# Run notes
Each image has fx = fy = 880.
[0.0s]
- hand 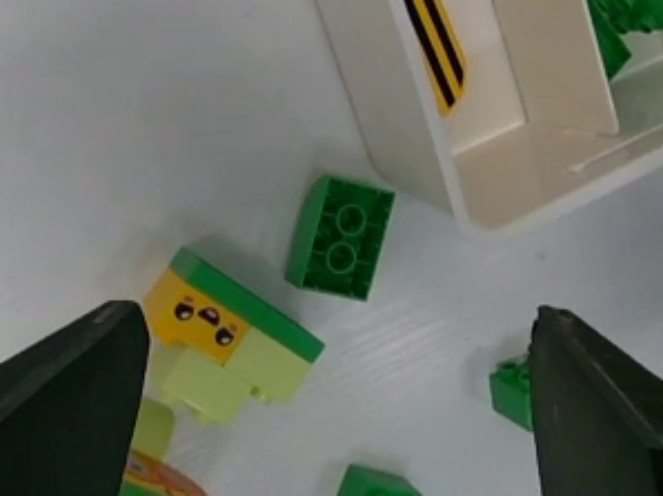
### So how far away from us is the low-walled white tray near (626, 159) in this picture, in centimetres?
The camera is 32.2 cm from the low-walled white tray near (626, 159).

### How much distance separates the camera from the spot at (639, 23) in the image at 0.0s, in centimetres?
Its depth is about 38.5 cm.

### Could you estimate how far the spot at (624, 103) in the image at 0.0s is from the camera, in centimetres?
Around 38.5 cm.

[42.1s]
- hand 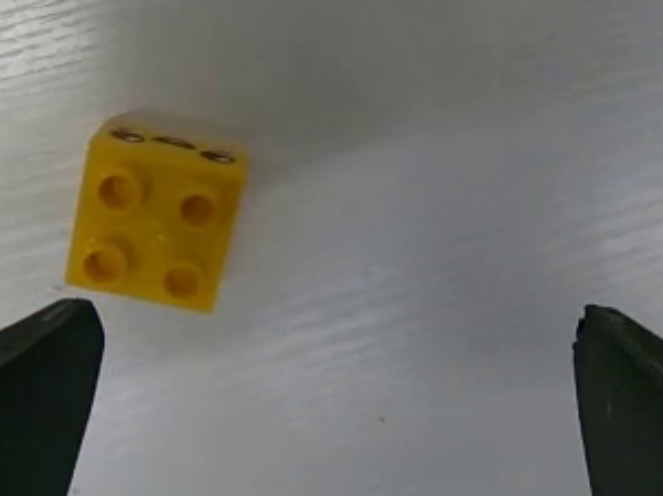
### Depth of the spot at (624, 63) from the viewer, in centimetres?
About 19.2 cm from the camera.

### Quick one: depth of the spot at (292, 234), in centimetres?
It's roughly 20.2 cm from the lens.

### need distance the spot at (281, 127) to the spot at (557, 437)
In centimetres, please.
I'd say 10.8 cm.

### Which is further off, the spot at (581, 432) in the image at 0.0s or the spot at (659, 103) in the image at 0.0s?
That would be the spot at (659, 103) in the image at 0.0s.

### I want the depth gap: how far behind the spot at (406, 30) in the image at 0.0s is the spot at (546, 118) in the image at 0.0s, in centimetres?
Close to 11.3 cm.

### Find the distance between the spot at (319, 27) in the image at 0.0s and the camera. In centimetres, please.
Roughly 36.2 cm from the viewpoint.

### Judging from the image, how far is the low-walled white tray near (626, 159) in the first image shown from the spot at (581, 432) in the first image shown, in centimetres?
Looks like 23.3 cm.

